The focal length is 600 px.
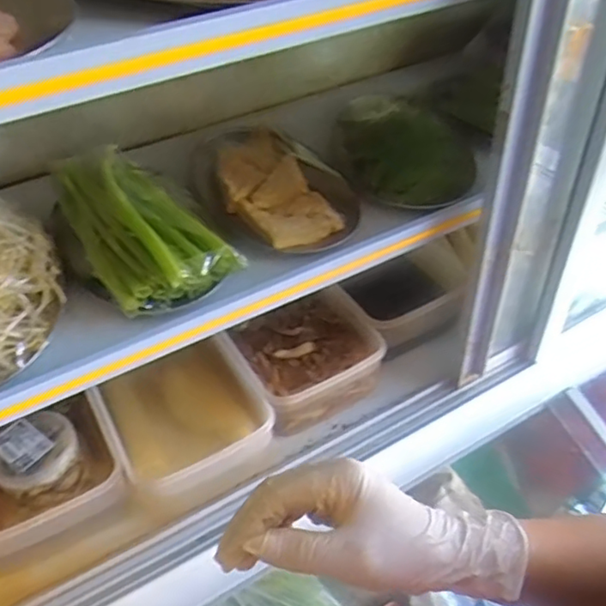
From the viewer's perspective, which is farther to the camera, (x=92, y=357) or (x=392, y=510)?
(x=92, y=357)

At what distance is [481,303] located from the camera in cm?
68.4

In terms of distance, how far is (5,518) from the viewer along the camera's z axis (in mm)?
663

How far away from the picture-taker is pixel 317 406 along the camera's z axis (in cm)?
69.8

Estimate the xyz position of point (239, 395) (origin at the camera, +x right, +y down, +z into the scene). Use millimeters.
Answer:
(-78, 113, 731)

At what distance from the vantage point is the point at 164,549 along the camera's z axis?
2.083ft

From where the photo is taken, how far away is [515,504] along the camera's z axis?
0.982 meters

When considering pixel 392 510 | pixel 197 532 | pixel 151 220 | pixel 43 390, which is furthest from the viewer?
pixel 197 532

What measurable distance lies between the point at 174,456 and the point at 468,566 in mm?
436

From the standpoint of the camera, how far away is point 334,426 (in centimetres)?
74.0

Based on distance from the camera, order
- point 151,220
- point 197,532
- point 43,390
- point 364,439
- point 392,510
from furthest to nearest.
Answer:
point 364,439
point 197,532
point 151,220
point 43,390
point 392,510

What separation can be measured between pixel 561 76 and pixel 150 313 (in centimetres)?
41.9

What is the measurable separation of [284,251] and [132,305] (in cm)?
16.2

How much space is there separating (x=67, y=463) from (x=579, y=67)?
62.5 cm

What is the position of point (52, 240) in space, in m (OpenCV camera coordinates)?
(-0.256, -0.064, 0.613)

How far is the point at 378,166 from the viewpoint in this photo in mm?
697

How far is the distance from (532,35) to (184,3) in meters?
0.272

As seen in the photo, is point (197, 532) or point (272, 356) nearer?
point (197, 532)

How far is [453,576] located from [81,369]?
1.118 feet

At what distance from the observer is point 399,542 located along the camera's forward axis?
12.03 inches

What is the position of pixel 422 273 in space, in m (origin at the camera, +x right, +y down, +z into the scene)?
(0.177, -0.044, 0.888)

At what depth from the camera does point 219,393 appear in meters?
0.737

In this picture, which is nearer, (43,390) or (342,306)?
(43,390)
